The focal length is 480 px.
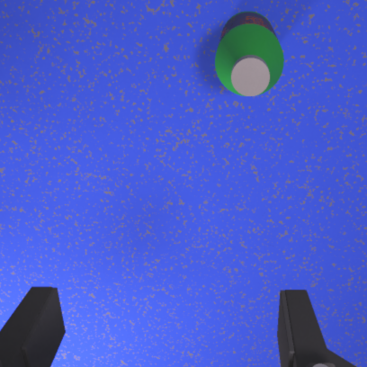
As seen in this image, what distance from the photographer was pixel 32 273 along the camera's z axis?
0.721 metres

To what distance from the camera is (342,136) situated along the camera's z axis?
0.580 m

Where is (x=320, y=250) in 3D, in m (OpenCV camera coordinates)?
(0.191, 0.094, 0.652)

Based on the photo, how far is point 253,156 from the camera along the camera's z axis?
604mm

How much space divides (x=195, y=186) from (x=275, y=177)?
106mm

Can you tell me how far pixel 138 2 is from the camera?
1.779ft

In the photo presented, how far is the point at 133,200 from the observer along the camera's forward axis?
2.135 feet

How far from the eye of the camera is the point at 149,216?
2.160 feet

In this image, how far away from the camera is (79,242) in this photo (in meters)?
0.689

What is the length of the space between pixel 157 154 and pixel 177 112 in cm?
6.3

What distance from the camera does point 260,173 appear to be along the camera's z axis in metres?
0.613

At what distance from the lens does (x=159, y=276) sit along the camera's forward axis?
700 mm

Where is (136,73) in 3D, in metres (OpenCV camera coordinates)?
(-0.056, -0.131, 0.576)

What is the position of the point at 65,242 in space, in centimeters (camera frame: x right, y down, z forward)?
(-16.8, 8.4, 69.1)
